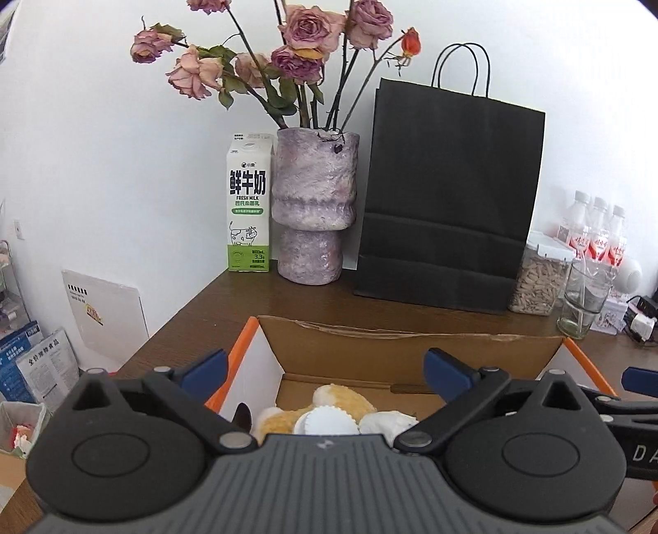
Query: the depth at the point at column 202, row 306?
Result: around 40.9 cm
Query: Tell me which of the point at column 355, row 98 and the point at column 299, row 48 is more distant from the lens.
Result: the point at column 355, row 98
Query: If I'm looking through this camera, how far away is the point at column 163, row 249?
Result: around 65.6 cm
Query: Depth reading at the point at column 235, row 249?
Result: around 50.4 cm
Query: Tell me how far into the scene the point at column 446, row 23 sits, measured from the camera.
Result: around 37.1 cm
